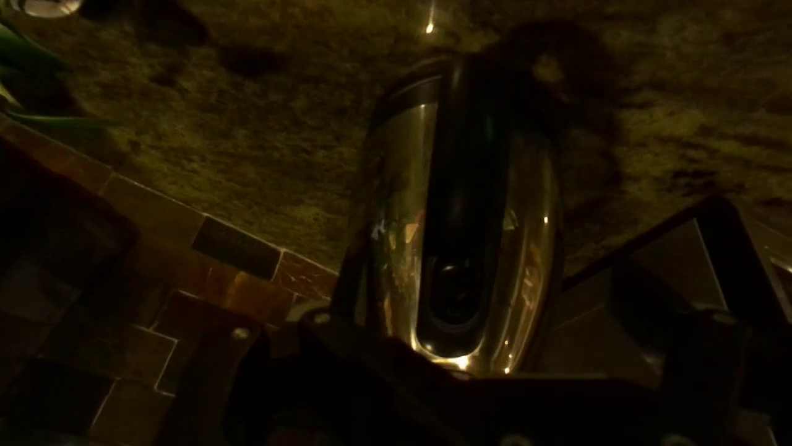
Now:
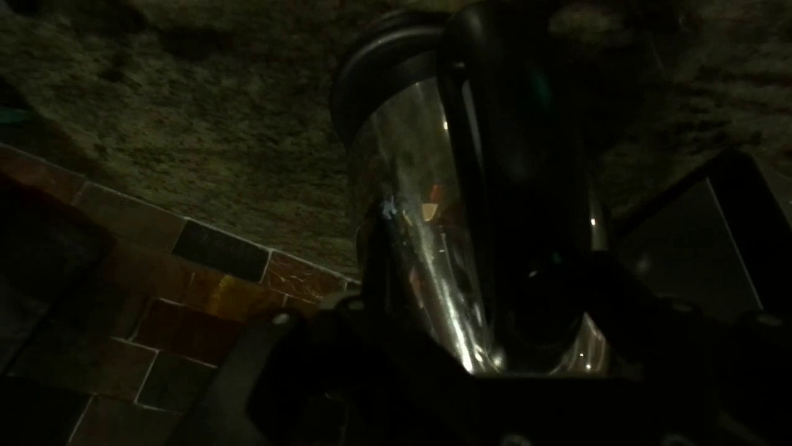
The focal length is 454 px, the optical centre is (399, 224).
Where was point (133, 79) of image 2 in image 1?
[183, 86]
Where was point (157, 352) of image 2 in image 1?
[176, 341]
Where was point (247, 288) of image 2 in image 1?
[260, 285]
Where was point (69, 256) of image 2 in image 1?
[98, 246]
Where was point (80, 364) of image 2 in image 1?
[105, 350]
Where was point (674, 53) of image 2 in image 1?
[680, 112]
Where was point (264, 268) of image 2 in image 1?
[276, 267]
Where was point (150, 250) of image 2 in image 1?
[171, 244]
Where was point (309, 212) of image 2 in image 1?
[327, 218]
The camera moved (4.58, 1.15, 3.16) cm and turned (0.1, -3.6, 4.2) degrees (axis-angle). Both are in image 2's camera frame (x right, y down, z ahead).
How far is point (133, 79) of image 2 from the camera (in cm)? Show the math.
In image 1: (183, 86)
Lens distortion: small
Corrected for the turn = (183, 86) rotated by (-0.1, 3.6, -4.2) degrees = (208, 105)
Disparity in x = 208 − 133 = 75 px
Pixels from centre = 208 − 399 = -191 px
Depth = (focal length × move right − pixels from centre × move ahead) / disparity = (454 × 4.58 − (-191) × 3.16) / 75 = (2079.32 − (-603.56)) / 75 = 2682.88 / 75 = 35.8 cm
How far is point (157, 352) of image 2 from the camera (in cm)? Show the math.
In image 1: (176, 341)
Lens distortion: small
Corrected for the turn = (176, 341) rotated by (-0.1, 3.6, -4.2) degrees = (219, 353)
Disparity in x = 219 − 157 = 62 px
Pixels from centre = 219 − 399 = -180 px
Depth = (focal length × move right − pixels from centre × move ahead) / disparity = (454 × 4.58 − (-180) × 3.16) / 62 = (2079.32 − (-568.8)) / 62 = 2648.12 / 62 = 42.7 cm
